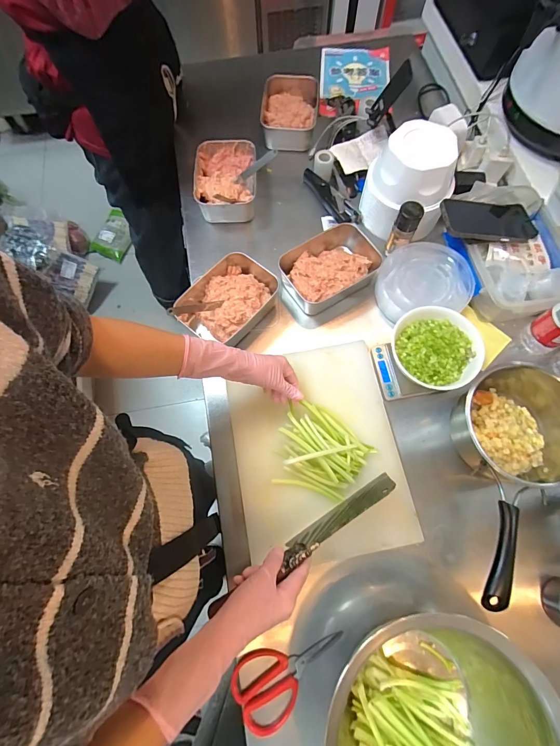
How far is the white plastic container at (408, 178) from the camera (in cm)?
67.3
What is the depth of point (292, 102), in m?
0.803
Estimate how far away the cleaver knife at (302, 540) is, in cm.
47.2
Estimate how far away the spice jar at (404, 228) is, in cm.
66.4
